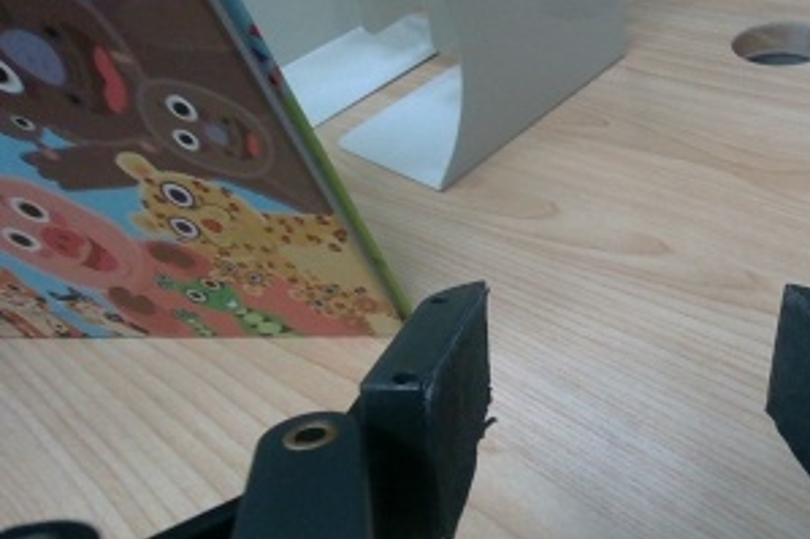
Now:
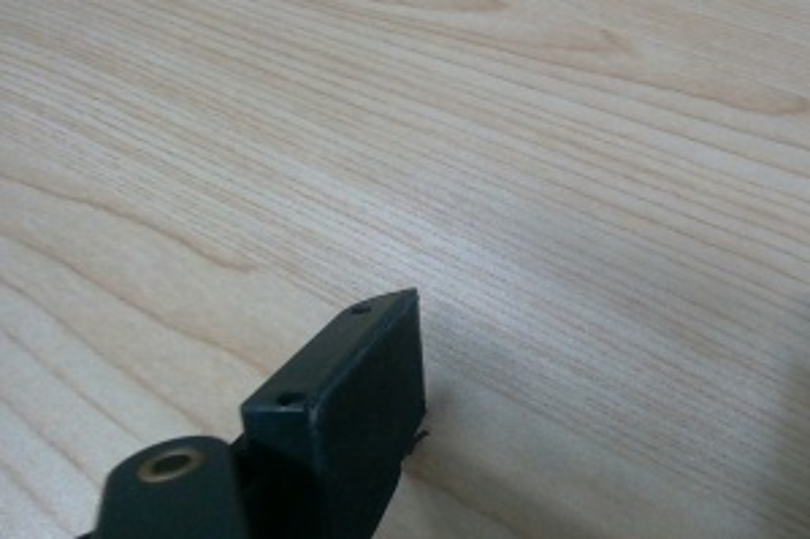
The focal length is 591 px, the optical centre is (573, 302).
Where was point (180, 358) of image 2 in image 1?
hidden
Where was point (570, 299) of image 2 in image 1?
[731, 492]
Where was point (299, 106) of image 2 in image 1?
[524, 327]
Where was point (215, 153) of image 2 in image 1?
hidden
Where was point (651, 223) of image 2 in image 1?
hidden
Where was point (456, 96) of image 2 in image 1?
[637, 322]
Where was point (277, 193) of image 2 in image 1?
[511, 393]
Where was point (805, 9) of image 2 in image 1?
out of view
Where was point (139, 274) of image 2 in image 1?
hidden
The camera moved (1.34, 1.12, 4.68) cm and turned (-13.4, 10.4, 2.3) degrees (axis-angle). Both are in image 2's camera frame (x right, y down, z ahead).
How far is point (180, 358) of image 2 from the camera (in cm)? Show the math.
Same point in image 1: hidden, so can't triangulate
Depth ~ 10.9 cm
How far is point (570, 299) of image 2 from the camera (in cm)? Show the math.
Same point in image 1: (731, 492)
Lens distortion: small
With the camera's turn undone = (731, 492) rotated by (13.4, -10.4, -2.3) degrees = (620, 340)
Shift in x = 620 - 570 = 50 px
Pixels from centre = 620 - 573 = 47 px
Depth = (focal length * move right - pixels from centre * move ahead) / shift = (591 * 1.34 - 47 * 4.68) / 50 = (791.94 - 219.96) / 50 = 571.98 / 50 = 11.4 cm
